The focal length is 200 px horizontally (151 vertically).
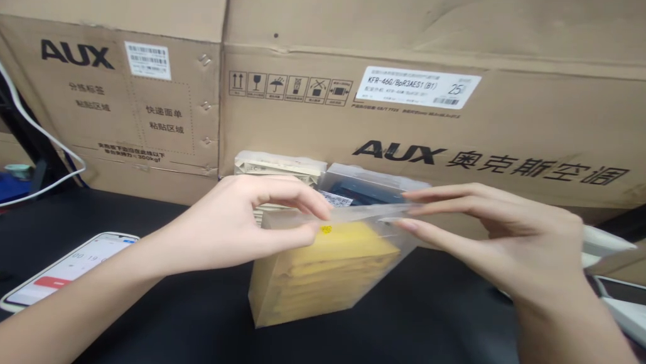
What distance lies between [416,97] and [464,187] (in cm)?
21.1

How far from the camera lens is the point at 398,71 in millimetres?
325

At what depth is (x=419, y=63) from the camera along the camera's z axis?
0.324 m

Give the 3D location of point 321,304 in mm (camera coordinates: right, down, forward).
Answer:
(0, 197, 230)

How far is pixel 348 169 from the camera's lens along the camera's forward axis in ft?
1.117

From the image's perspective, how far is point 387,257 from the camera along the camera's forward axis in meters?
0.208

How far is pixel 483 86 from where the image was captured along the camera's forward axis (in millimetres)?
348

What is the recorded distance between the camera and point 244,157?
0.314 meters

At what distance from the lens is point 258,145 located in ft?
1.165

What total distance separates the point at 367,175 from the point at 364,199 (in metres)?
0.050

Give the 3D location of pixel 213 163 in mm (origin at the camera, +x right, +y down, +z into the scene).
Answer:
(-216, -54, 362)

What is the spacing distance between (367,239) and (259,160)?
23.0cm

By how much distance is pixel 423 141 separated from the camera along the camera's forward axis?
0.371 meters

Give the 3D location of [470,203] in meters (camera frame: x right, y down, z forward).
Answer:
(0.105, 0.023, 0.182)

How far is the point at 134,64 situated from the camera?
0.864ft
